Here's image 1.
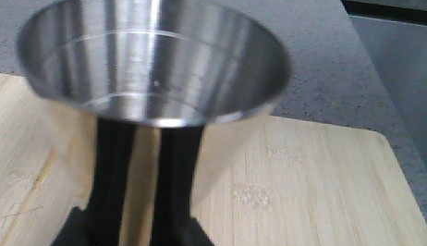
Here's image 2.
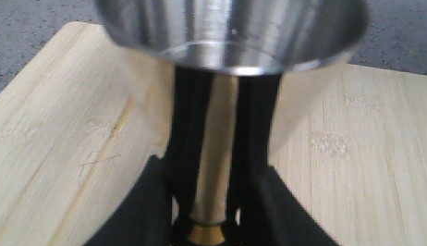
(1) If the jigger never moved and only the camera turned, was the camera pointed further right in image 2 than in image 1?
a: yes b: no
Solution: b
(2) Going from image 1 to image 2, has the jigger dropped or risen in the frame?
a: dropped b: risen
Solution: b
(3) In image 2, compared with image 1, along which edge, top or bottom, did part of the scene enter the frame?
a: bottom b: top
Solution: a
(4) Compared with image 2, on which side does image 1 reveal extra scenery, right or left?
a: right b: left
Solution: a
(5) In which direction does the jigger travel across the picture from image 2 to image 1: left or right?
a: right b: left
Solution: b
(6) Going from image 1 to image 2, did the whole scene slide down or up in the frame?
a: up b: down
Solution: a
